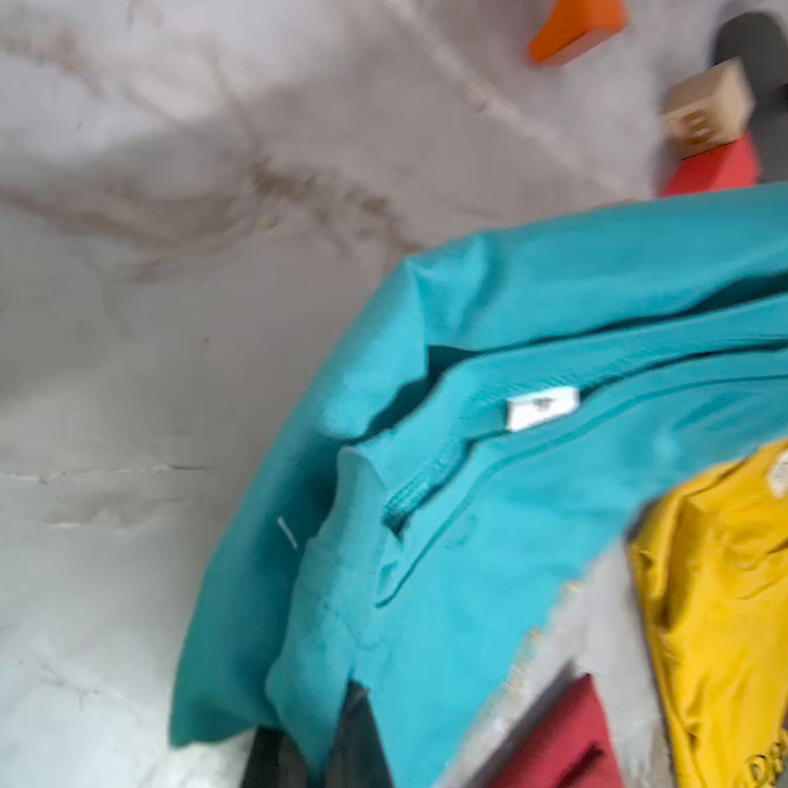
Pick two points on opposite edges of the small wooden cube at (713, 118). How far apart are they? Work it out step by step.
True size ≈ 3.8 cm
Edge pixels: (695, 76), (725, 144)
Apparent size = √((725 − 695)² + (144 − 76)²) = 74 px
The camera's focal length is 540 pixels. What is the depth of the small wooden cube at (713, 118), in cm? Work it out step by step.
Depth = focal length × true size / apparent size = 540 × 3.8 / 74 = 27.7 cm
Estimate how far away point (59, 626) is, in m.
0.139
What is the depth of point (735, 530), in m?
0.316
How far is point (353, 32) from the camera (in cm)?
18.8
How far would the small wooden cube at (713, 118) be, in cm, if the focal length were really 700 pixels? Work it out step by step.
Depth = focal length × true size / apparent size = 700 × 3.8 / 74 = 35.9 cm
